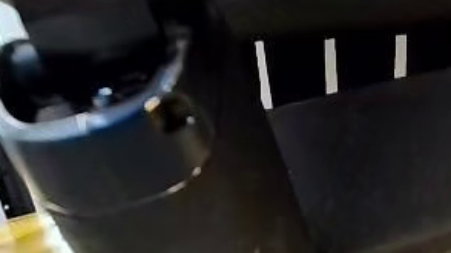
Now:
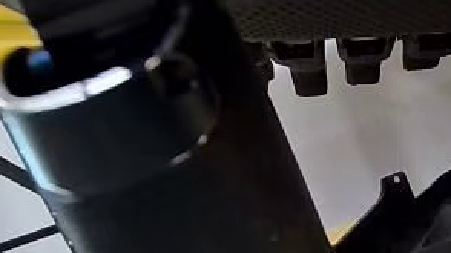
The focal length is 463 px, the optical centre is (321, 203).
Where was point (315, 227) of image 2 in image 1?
on the gripper
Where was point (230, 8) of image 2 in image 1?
on the gripper
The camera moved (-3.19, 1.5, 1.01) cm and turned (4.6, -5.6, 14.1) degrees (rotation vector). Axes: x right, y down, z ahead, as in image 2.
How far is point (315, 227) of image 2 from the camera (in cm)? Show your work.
Match in image 1: it moves with the camera, so can't triangulate
Depth by eye: about 7.0 cm
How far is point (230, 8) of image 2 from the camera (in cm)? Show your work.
Match in image 1: it moves with the camera, so can't triangulate
Depth by eye: about 6.7 cm
